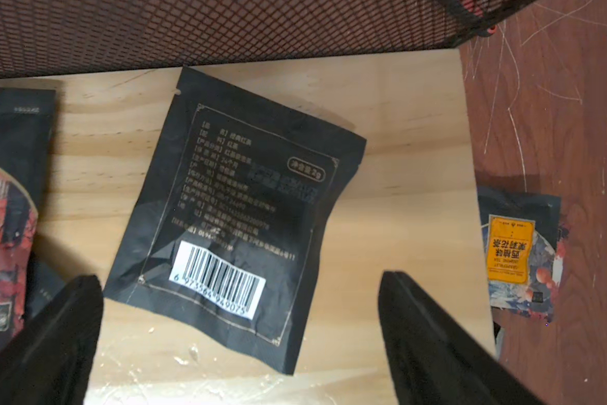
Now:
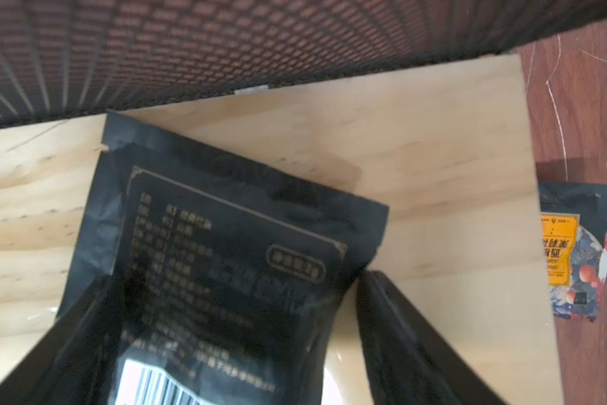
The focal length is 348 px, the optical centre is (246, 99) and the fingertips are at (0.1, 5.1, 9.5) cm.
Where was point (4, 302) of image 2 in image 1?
[99, 192]
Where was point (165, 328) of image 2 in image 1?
[211, 218]
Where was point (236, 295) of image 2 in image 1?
[266, 190]
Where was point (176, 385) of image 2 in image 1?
[217, 258]
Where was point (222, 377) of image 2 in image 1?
[252, 248]
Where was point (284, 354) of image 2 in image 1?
[296, 230]
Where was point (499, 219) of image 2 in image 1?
[445, 158]
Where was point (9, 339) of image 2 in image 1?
[99, 220]
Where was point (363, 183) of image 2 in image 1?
[354, 127]
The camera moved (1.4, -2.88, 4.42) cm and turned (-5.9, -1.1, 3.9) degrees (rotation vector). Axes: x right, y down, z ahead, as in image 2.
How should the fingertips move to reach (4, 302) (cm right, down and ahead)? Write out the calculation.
Same point in image 1: (99, 192)
Lens distortion: small
Corrected for the turn = (99, 192) rotated by (5.9, 1.1, -3.9) degrees = (115, 163)
Disparity in y = 163 - 302 = -139 px
Pixels from centre = 163 - 99 = 64 px
Depth = (focal length · move down - pixels from centre · move ahead) / disparity = (348 · (-2.88) - 64 · 4.42) / (-139) = (-1002.24 - 282.88) / (-139) = -1285.12 / (-139) = 9.2 cm
Right of the camera ≈ -6.4 cm
Down from the camera ≈ 5.0 cm
From the fingertips = (right, down, depth) - fingertips = (-6.4, 5.0, 9.2) - (0.1, 5.1, 9.5) = (-6.5, -0.1, -0.3) cm
Is that point where the fingertips would close? no
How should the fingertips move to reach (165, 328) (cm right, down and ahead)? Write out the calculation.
Same point in image 1: (211, 218)
Lens distortion: small
Corrected for the turn = (211, 218) rotated by (5.9, 1.1, -3.9) degrees = (225, 181)
Disparity in y = 181 - 328 = -147 px
Pixels from centre = 181 - 99 = 82 px
Depth = (focal length · move down - pixels from centre · move ahead) / disparity = (348 · (-2.88) - 82 · 4.42) / (-147) = (-1002.24 - 362.44) / (-147) = -1364.68 / (-147) = 9.3 cm
Right of the camera ≈ -2.2 cm
Down from the camera ≈ 5.7 cm
From the fingertips = (right, down, depth) - fingertips = (-2.2, 5.7, 9.3) - (0.1, 5.1, 9.5) = (-2.3, 0.6, -0.2) cm
Is that point where the fingertips would close? maybe
